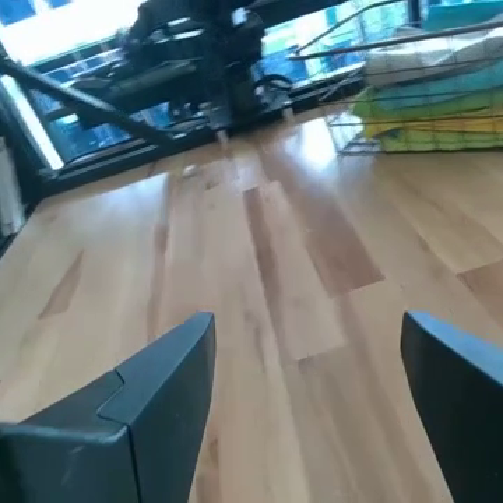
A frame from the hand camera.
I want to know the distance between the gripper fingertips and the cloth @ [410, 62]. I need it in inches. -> 15.6 inches
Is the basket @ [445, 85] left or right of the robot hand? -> right
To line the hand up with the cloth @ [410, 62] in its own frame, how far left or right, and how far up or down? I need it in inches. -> right: 4.7 inches, up: 3.0 inches
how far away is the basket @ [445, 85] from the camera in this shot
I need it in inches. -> 16.9 inches
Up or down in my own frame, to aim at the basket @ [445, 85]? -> up
